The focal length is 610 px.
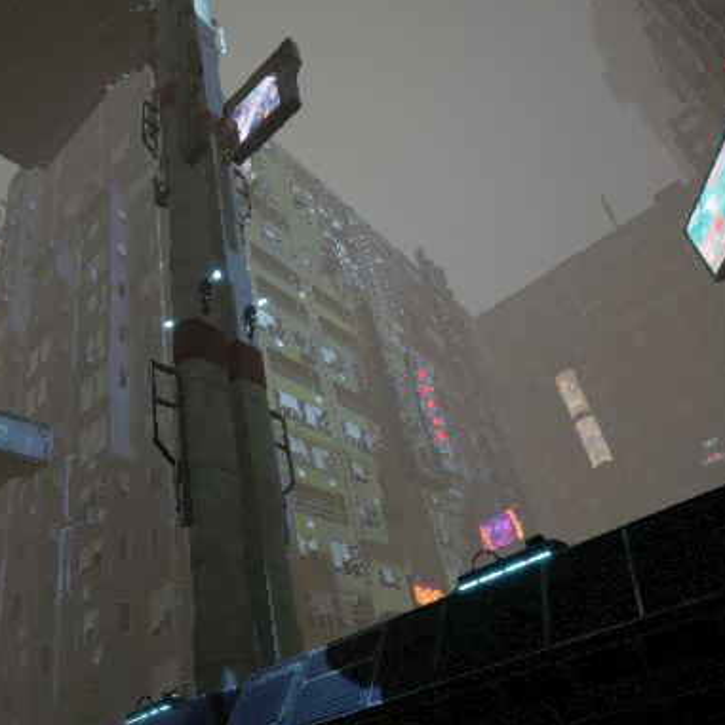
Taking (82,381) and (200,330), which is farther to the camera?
(82,381)

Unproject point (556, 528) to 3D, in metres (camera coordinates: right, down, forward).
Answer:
(20.62, 17.66, 62.32)

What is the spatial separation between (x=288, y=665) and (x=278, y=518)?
6.27m

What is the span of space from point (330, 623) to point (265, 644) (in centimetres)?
1971

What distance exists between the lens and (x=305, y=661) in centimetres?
566

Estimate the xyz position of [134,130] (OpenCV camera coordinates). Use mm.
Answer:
(-15332, -15333, 43726)

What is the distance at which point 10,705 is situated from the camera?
990 inches

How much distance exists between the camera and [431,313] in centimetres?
6635

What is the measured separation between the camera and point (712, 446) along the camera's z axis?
5641 centimetres

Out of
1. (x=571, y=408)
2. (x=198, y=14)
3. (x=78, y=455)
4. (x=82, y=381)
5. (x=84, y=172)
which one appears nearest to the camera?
(x=198, y=14)

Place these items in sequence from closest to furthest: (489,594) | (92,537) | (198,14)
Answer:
(489,594), (198,14), (92,537)

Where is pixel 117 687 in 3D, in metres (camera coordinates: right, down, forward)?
(-9.22, 12.27, 21.71)

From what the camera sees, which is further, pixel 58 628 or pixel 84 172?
pixel 84 172

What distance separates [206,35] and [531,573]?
23.1 meters

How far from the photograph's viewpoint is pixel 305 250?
48774 millimetres

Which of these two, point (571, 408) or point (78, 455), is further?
point (571, 408)

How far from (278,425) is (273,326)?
26.1ft

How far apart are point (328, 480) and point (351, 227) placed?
30814 millimetres

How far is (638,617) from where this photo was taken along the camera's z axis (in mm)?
3630

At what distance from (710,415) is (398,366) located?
33.0 meters

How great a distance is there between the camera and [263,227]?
45229 millimetres

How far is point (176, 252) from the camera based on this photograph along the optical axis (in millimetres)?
14762

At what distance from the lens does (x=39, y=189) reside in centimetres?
5170
